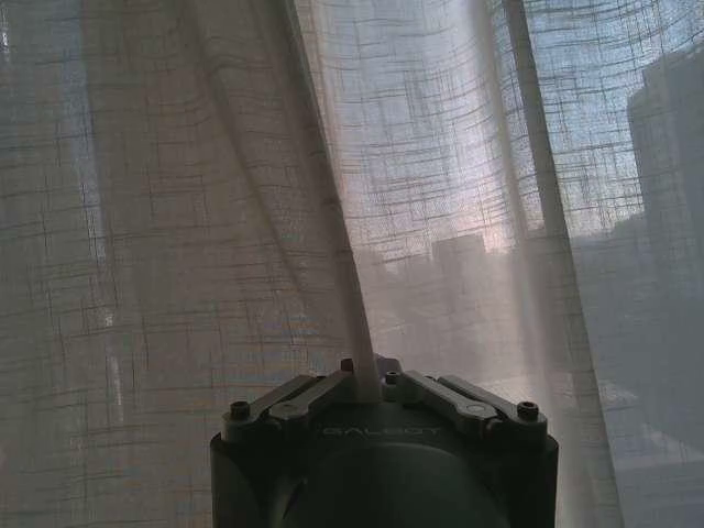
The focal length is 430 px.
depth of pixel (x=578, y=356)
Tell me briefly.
It's roughly 271 millimetres from the lens.

